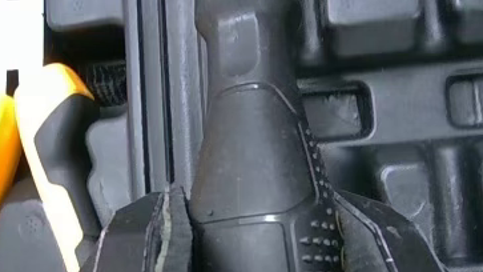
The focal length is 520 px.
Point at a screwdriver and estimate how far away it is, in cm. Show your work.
Position in the image: (253, 115)
Endpoints: (197, 172), (323, 167)
Apparent size = sqrt((323 - 197)**2 + (172 - 167)**2) = 126 px
Actual size ~ 2.2 cm
Depth = focal length * actual size / apparent size = 520 * 2.2 / 126 = 9.1 cm
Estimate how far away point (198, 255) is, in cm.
8.3
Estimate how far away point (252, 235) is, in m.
0.08
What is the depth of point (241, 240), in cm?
8.1
